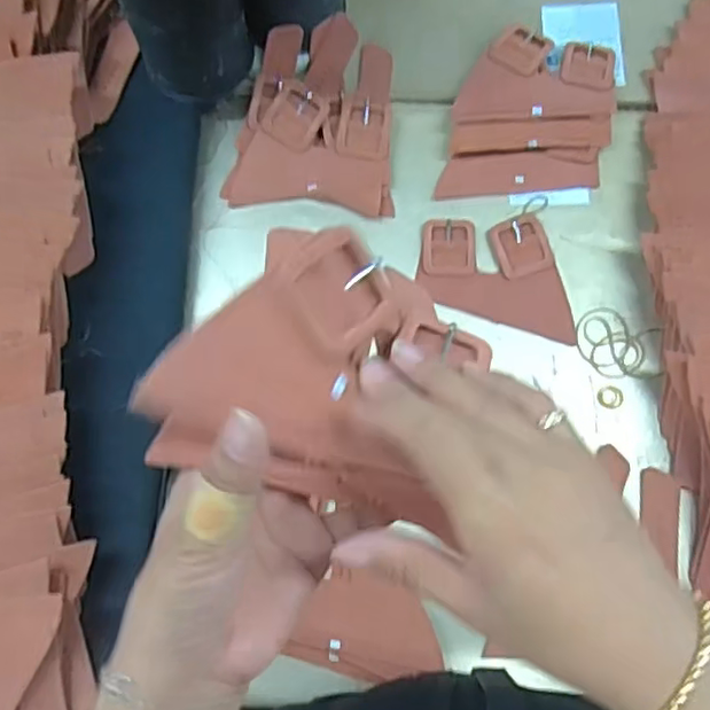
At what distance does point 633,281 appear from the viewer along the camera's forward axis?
0.600 meters

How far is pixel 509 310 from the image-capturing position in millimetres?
604

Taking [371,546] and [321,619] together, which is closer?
[371,546]

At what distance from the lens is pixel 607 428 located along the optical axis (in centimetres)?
58.0

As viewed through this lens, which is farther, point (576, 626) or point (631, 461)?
point (631, 461)

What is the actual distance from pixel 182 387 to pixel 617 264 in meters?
0.459

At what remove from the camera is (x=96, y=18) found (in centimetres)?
61.1

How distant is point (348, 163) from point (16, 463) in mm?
367

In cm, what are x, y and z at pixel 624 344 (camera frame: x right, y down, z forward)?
(23.1, -0.9, 59.3)

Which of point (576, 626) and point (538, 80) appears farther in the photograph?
point (538, 80)

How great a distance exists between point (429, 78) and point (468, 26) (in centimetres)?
6.5

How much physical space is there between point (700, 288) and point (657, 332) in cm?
5.6

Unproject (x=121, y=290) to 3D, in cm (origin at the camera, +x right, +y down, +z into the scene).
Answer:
(-19.9, -5.5, 59.5)

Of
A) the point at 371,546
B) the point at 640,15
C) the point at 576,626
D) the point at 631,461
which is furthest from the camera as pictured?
the point at 640,15

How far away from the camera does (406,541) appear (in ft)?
0.868

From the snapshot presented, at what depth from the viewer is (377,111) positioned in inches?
24.37

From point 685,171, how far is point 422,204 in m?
0.221

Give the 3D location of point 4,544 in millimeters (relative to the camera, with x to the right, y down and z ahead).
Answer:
(-252, 136, 498)

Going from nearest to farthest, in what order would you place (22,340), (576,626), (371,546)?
(576,626) < (371,546) < (22,340)

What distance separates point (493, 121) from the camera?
0.615 metres

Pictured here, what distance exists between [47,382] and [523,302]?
391mm

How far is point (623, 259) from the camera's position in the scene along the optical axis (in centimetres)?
60.4

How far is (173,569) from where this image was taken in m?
0.244
